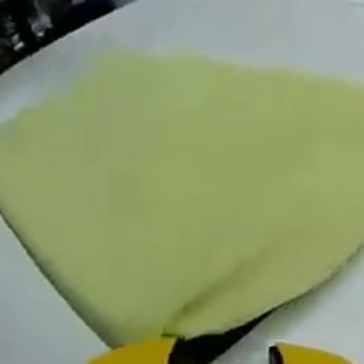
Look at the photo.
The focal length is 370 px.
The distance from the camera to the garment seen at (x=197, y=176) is 0.203 m.
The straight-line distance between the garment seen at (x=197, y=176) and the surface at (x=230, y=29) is 0.265 m.
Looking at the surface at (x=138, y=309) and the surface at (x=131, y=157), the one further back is the surface at (x=131, y=157).
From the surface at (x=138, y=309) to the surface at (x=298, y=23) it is 0.344 m.
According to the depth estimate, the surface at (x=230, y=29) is 0.397 m from the camera.
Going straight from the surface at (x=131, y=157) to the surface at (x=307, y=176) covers 0.114 m.
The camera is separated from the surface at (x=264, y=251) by 0.149 m.
